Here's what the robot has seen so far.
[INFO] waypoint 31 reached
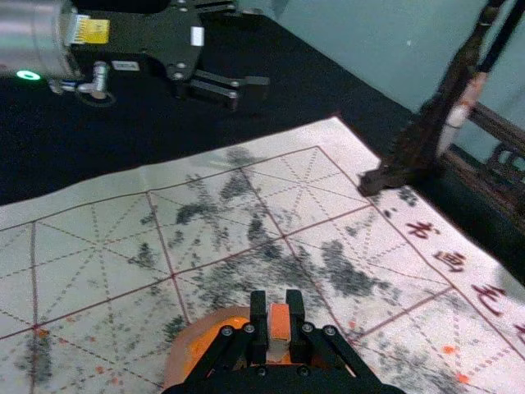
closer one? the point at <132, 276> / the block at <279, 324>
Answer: The block at <279, 324>
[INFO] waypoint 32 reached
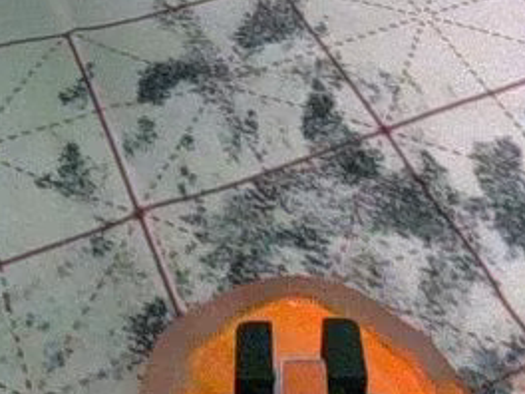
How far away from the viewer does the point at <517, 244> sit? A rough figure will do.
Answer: 271 mm
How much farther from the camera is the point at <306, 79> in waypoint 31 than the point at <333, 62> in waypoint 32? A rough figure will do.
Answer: 163 mm
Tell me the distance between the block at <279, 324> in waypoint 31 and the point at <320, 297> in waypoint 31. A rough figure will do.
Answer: 107 mm
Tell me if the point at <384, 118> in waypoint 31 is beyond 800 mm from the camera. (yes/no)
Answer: No
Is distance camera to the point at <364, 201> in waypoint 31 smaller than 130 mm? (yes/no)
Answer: No
